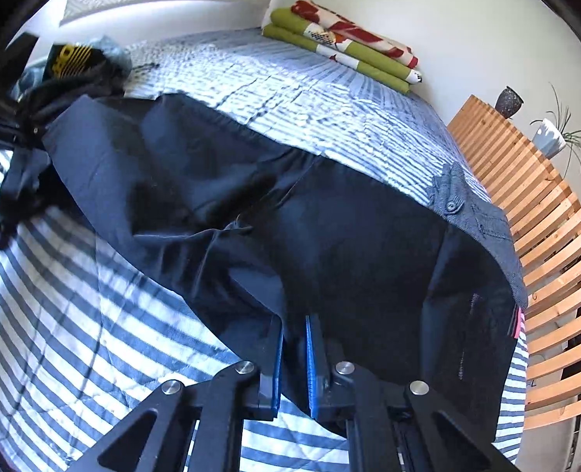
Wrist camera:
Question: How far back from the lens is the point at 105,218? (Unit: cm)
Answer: Looks like 14.9 cm.

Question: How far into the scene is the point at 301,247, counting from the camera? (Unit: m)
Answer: About 0.184 m from the camera.

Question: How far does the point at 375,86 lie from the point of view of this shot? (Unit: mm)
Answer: Its depth is about 978 mm.

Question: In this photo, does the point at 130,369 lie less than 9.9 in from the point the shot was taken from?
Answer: Yes.

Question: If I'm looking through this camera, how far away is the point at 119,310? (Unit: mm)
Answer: Looks like 142 mm.

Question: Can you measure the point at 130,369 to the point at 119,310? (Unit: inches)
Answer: Around 1.8 in, point to point.

